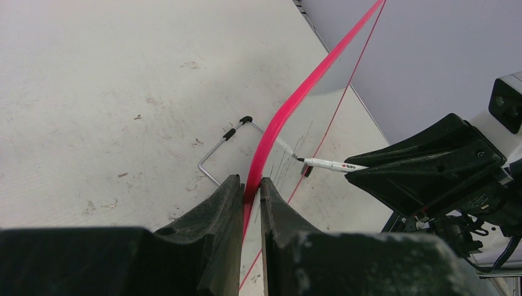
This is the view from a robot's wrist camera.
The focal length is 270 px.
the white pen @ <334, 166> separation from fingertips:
14.8 cm
